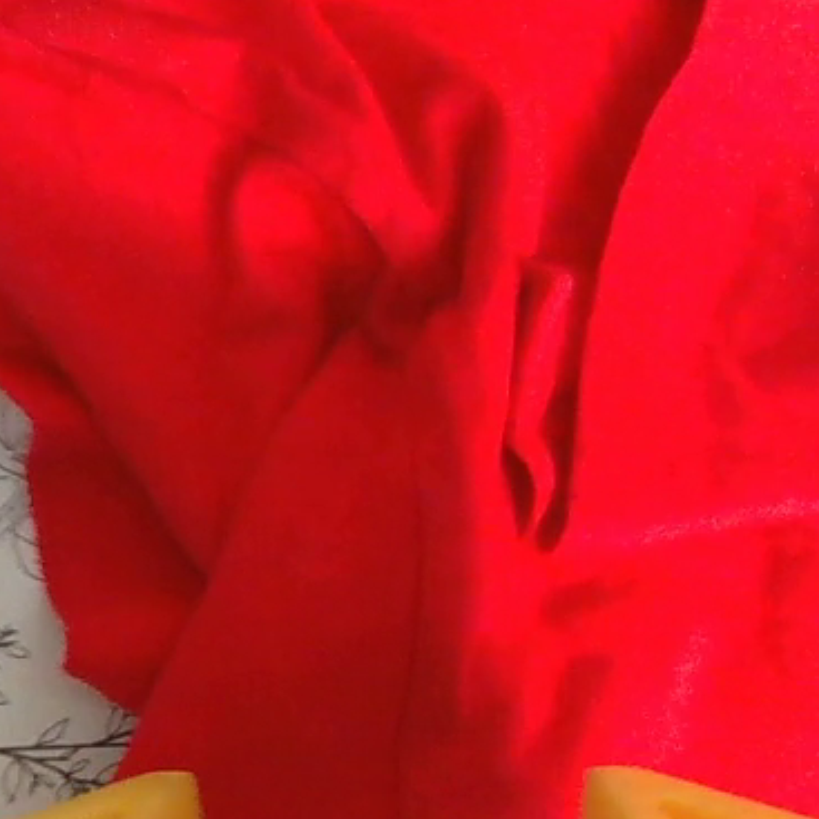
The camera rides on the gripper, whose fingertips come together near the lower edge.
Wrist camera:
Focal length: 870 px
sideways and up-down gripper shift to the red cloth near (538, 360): Right: 22 millimeters, up: 33 millimeters.
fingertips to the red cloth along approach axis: 55 millimeters.
